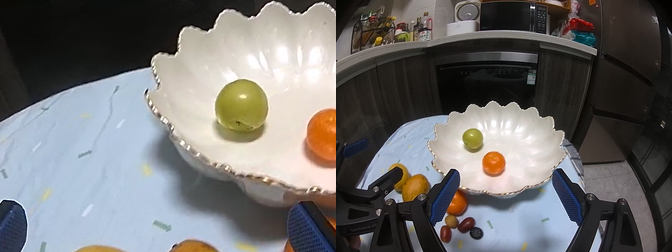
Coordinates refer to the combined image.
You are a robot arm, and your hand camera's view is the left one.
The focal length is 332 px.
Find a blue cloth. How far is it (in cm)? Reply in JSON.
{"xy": [64, 176], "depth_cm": 30.4}
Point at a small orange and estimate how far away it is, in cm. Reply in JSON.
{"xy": [332, 134], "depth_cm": 23.4}
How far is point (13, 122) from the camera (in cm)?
38.9
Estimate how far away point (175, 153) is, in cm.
30.6
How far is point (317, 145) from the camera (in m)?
0.242
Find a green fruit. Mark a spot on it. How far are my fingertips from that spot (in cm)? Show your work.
Where the fingertips would meet: pixel (156, 196), depth ≈ 13.1 cm
Green fruit: pixel (240, 104), depth ≈ 27.6 cm
Forward = object depth - fingertip depth = 27.6 - 13.1 = 14.5 cm
Right of the fingertips ≈ 7.2 cm
Down from the fingertips ≈ -3.9 cm
Distance = √(forward² + right² + down²) = √(14.5² + 7.2² + (-3.9)²) = 16.7 cm
